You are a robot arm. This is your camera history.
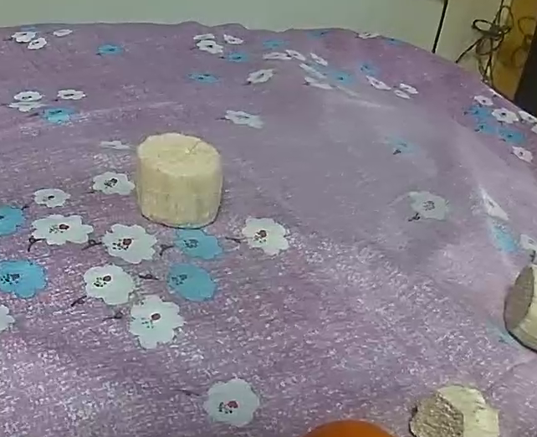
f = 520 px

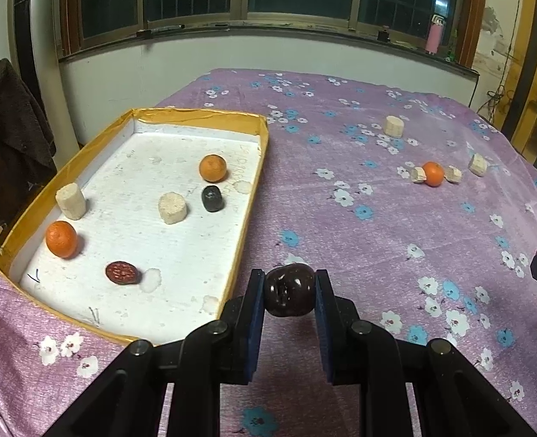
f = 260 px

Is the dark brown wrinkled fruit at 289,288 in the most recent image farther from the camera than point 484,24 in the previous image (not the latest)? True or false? false
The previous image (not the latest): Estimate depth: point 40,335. ~148 millimeters
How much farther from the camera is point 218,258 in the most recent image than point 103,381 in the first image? 80 millimeters
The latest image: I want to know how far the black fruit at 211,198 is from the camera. ~249 millimeters
